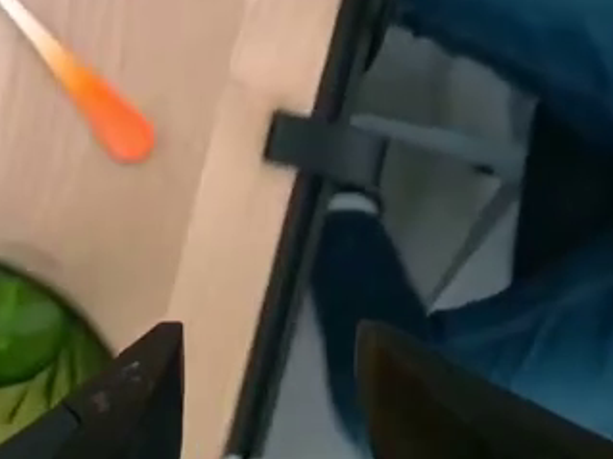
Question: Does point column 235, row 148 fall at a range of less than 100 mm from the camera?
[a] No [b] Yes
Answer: [a] No

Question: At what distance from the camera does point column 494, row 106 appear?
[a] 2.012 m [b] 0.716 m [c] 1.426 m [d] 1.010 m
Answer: [d] 1.010 m

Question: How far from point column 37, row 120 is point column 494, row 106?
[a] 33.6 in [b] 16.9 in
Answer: [a] 33.6 in

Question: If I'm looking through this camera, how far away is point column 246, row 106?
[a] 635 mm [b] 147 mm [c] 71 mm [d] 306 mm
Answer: [d] 306 mm

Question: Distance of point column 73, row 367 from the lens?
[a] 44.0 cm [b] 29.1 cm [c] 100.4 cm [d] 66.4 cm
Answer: [b] 29.1 cm

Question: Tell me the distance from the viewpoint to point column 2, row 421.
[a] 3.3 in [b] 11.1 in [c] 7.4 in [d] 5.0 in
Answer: [b] 11.1 in

